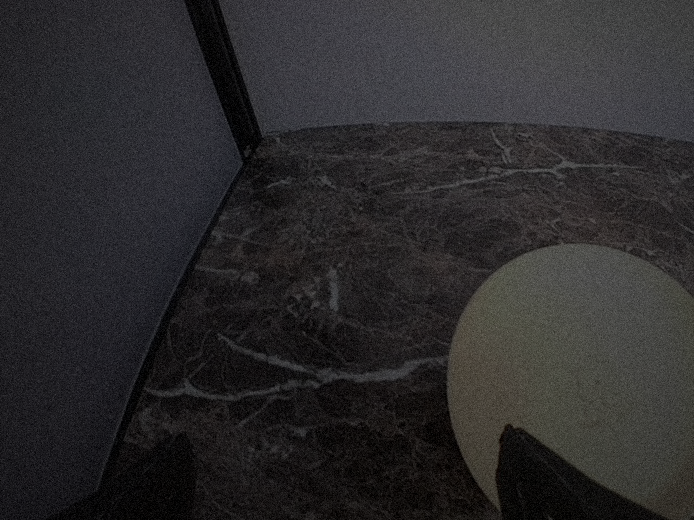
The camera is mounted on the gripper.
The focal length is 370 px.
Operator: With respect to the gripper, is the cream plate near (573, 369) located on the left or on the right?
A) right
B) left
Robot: A
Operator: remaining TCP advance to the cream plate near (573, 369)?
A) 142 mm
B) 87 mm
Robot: B
